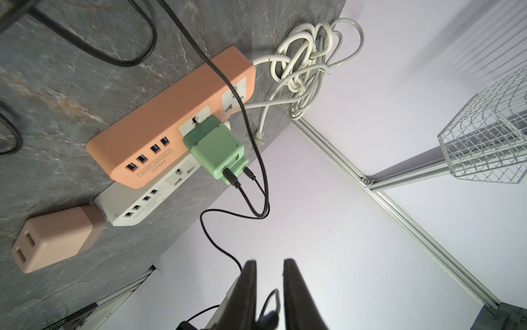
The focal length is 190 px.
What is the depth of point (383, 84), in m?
0.45
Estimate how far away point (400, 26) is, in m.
0.35
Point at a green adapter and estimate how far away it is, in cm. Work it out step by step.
Location: (213, 145)
Edges: (202, 165), (234, 135)
Size in pixels = sqrt((234 - 202)^2 + (165 - 135)^2) = 44 px
True size ≈ 4.0 cm
Depth = focal length * true size / size in pixels = 190 * 4.0 / 44 = 17.3 cm
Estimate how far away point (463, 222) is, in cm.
55.5
